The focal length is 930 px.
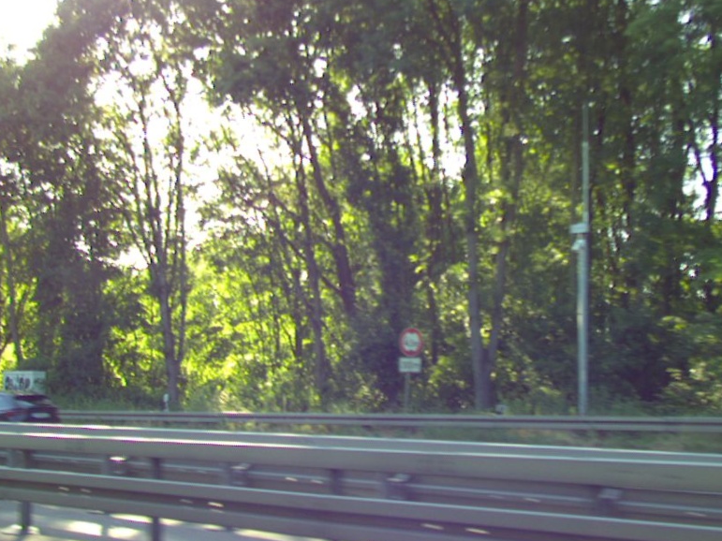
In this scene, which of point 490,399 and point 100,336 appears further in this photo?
point 100,336

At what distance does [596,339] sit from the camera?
1098 inches

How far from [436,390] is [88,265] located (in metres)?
17.7

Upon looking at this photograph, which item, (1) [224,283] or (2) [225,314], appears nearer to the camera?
(1) [224,283]

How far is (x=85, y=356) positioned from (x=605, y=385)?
20.4 m

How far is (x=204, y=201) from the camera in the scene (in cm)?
3995

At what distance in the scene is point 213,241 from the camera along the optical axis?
44.0m

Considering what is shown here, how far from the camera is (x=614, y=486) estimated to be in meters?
5.63

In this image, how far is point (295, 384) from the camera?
36345 mm

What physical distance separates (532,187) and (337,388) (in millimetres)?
10100

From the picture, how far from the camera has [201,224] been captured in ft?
136

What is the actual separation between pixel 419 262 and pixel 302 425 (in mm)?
12449

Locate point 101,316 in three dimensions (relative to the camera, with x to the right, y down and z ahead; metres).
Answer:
(-11.71, 2.00, 41.22)

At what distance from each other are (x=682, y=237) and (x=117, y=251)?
95.9ft

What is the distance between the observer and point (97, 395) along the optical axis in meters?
37.1

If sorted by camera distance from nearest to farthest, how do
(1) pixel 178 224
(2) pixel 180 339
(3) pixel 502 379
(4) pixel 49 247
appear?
(3) pixel 502 379 → (2) pixel 180 339 → (4) pixel 49 247 → (1) pixel 178 224

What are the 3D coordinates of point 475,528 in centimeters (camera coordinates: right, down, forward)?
(124, 276, 1023)

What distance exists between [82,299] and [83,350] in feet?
7.24

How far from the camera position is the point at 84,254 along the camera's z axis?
4138 cm

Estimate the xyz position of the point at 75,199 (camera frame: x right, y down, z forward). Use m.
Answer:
(-13.59, -3.27, 43.67)

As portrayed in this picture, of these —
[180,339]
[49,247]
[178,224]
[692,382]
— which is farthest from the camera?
[178,224]

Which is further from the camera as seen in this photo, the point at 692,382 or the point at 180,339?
the point at 180,339

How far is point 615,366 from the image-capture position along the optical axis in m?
25.8
